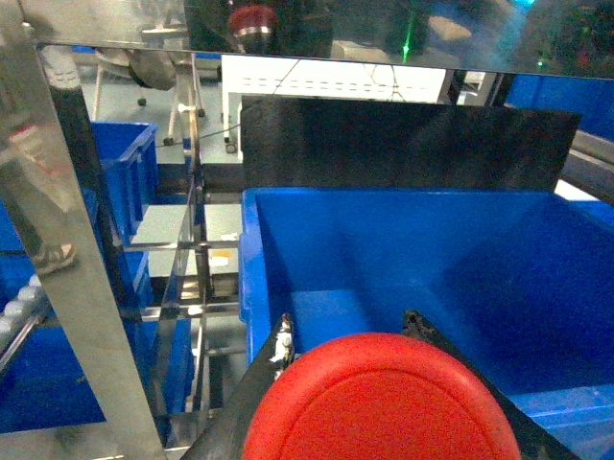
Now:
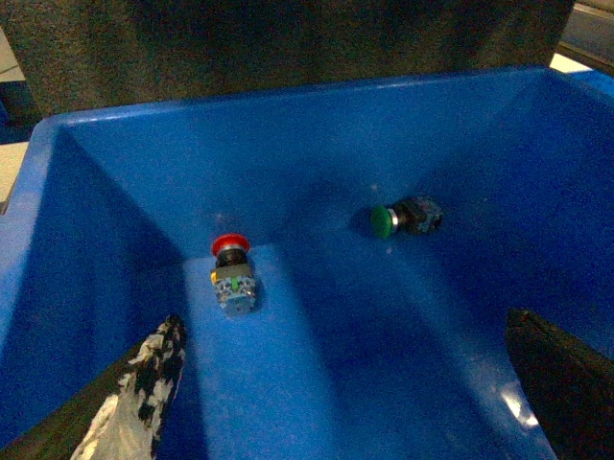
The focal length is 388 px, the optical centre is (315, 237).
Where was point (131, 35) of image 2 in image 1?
[301, 152]
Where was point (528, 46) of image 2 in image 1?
[538, 178]
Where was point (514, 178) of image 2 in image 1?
[530, 266]
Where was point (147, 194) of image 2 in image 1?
[284, 240]
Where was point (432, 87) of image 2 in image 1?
[471, 197]
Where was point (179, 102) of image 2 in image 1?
[318, 188]
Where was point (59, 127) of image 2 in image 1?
[254, 194]
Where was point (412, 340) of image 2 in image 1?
hidden
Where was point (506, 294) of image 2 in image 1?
[520, 345]
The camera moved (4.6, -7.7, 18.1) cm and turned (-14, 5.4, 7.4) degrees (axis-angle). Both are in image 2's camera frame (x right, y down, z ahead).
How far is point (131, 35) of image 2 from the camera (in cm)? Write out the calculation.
In image 1: (301, 152)
Lens distortion: small
Without the rotation = (301, 152) rotated by (14, -5.4, -7.4) degrees = (243, 49)
Disparity in x = 243 - 131 = 112 px
Pixels from centre = 243 - 315 = -72 px
Depth = (focal length * move right - pixels from centre * move ahead) / disparity = (388 * 4.6 - (-72) * 18.1) / 112 = (1784.8 - (-1303.2)) / 112 = 3088 / 112 = 27.6 cm
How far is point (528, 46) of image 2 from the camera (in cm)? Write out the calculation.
In image 1: (538, 178)
Lens distortion: small
Without the rotation = (538, 178) rotated by (14, -5.4, -7.4) degrees = (491, 53)
Disparity in x = 491 - 528 = -37 px
Pixels from centre = 491 - 315 = 176 px
Depth = (focal length * move right - pixels from centre * move ahead) / disparity = (388 * 4.6 - 176 * 18.1) / (-37) = (1784.8 - 3185.6) / (-37) = -1400.8 / (-37) = 37.9 cm
